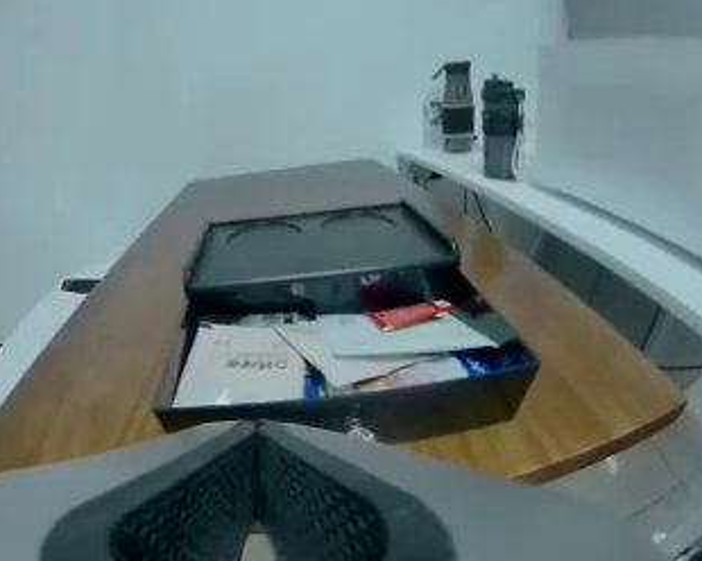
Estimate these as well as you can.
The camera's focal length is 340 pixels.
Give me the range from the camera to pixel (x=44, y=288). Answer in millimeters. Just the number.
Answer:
1004
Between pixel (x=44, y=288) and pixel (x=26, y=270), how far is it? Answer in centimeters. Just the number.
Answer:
10.5
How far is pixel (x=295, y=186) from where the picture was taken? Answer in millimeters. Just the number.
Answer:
819
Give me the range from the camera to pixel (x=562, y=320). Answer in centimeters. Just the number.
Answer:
34.1
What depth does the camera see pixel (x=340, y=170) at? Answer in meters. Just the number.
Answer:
0.943
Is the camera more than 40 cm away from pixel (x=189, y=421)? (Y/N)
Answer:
N
